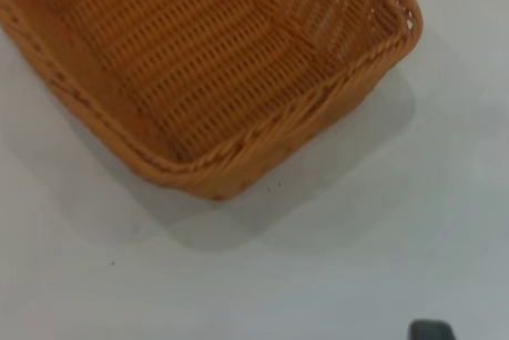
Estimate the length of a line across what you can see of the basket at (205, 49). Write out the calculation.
Real size ≈ 20.8 cm
Opposite edges: (31, 63), (395, 63)
Size in pixels = 395 − 31 = 364 px
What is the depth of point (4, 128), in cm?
47.2
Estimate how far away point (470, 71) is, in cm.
50.6
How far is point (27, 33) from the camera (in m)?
0.391
